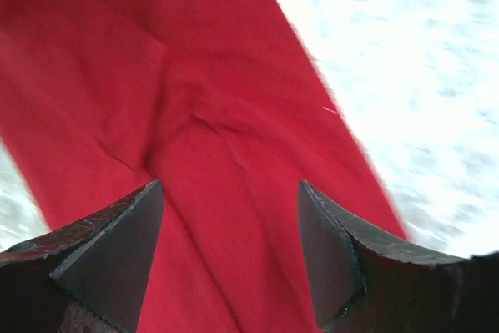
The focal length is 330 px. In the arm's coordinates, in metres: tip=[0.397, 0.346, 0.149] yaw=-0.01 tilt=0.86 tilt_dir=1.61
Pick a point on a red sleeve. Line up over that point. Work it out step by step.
Red sleeve: pixel (125, 68)
Where the gripper would land: (243, 168)
Gap right in the picture ≈ -0.096 m
Gap up in the picture ≈ 0.081 m
Picture right, in the arm's axes = (cos(yaw), sin(yaw)) = (cos(-0.01), sin(-0.01)) = (1.000, -0.010)
Picture up, in the arm's axes = (-sin(yaw), cos(yaw)) = (0.010, 1.000)
Move = gap right · picture right + gap up · picture up = -0.096 · (1.000, -0.010) + 0.081 · (0.010, 1.000) = (-0.095, 0.082) m
Target = tip + move = (0.397, 0.346) + (-0.095, 0.082) = (0.302, 0.428) m
Distance to move = √((-0.095)² + 0.082²) = 0.125 m
Lined up to begin with (within 0.02 m)? 0.125 ≥ 0.02, so no
